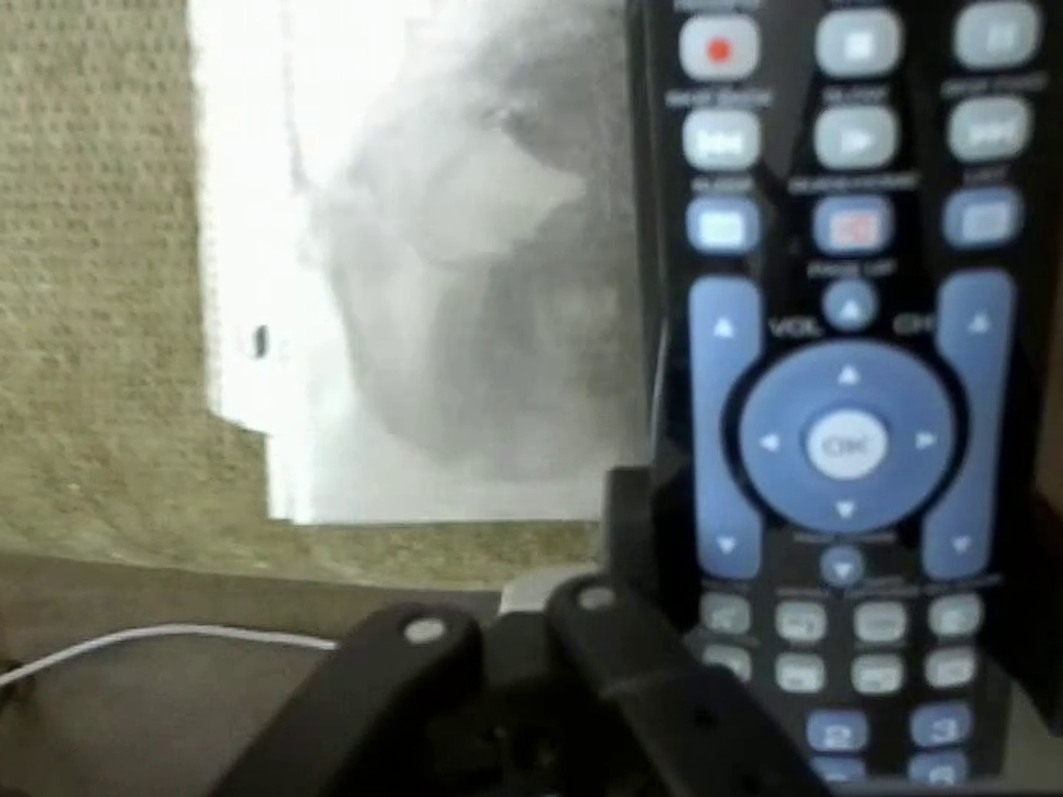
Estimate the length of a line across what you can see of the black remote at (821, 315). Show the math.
Real span ≈ 4.6 cm
Edges: (647, 315), (1048, 315)
Span in the image = 1048 − 647 = 401 px
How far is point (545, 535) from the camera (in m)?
0.24
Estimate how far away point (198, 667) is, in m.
1.25
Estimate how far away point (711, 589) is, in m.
0.14
